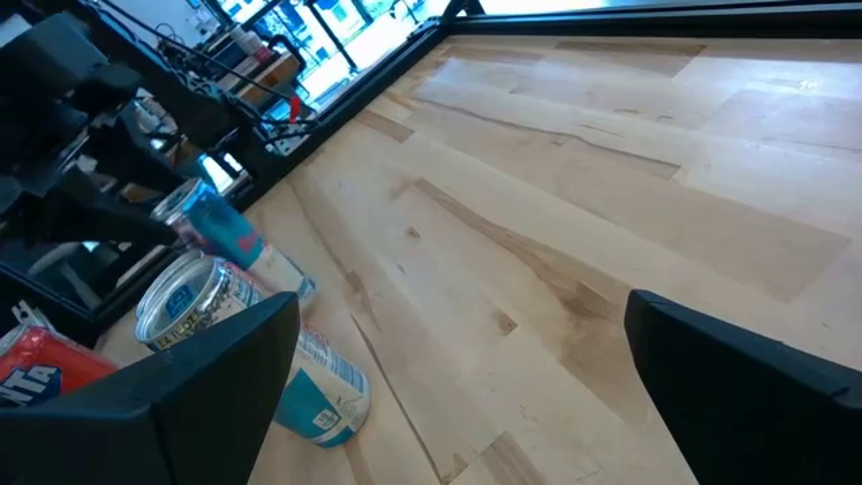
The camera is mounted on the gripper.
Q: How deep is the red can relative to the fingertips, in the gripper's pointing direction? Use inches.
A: 8.5 in.
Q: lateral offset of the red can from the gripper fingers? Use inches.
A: 13.2 in to the left.
